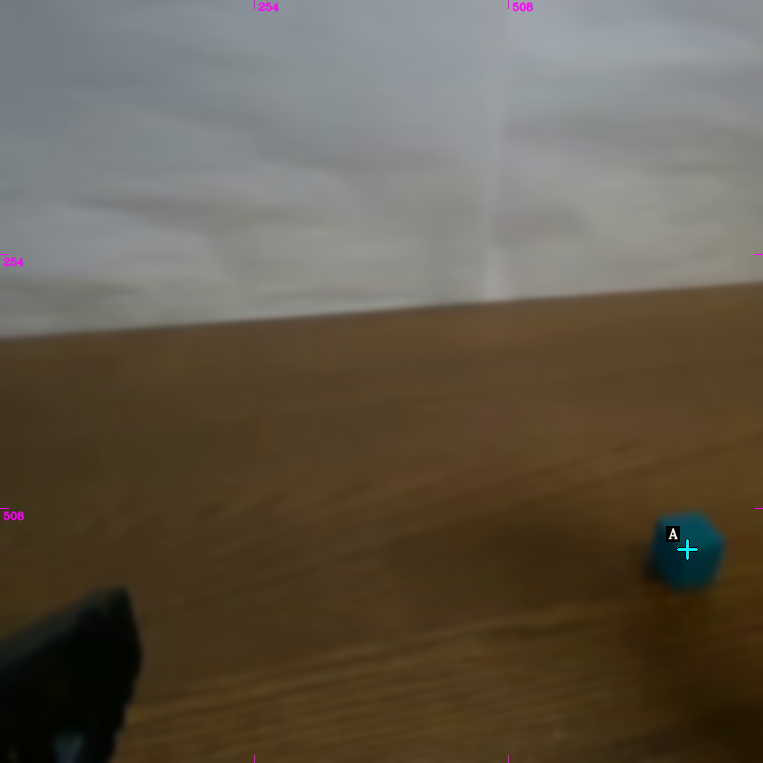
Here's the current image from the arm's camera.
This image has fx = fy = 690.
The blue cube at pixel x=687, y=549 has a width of four centimetres.
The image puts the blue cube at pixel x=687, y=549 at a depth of thirty-five centimetres.
